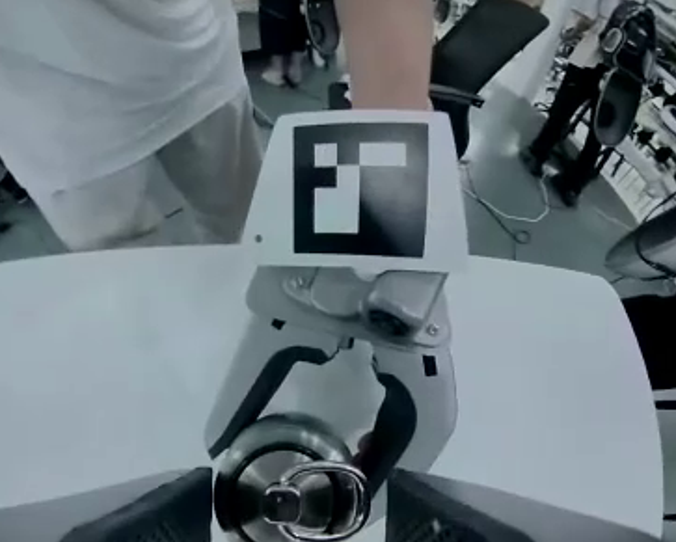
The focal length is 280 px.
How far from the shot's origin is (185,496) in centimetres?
6.1

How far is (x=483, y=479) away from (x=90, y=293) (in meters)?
0.441

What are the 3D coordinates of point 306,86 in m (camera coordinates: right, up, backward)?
(-0.216, 1.565, -2.259)

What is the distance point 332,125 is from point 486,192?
78.94 inches

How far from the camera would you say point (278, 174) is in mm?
107

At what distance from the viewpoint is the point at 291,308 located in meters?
0.129

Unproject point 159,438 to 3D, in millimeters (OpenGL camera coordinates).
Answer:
(-147, -135, -174)

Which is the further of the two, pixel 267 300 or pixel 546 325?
pixel 546 325

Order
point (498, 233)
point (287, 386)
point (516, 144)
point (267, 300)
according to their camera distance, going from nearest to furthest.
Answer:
point (267, 300) < point (287, 386) < point (498, 233) < point (516, 144)

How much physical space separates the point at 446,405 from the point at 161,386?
0.737 ft

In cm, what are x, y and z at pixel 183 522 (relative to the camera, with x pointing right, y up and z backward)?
(-4.7, -7.7, -5.6)

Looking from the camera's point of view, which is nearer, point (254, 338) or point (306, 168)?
point (306, 168)

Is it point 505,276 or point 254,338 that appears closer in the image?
point 254,338

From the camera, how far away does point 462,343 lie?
268 millimetres

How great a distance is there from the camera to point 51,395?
0.556ft

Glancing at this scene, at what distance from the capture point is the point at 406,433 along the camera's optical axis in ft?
0.394

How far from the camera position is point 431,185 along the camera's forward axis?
0.100 metres

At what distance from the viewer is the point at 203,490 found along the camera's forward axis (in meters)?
0.071

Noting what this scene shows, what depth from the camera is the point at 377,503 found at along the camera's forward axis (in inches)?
4.32

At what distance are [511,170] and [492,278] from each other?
218.4 cm

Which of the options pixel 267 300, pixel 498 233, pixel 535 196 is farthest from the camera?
pixel 535 196

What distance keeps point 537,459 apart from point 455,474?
0.316ft
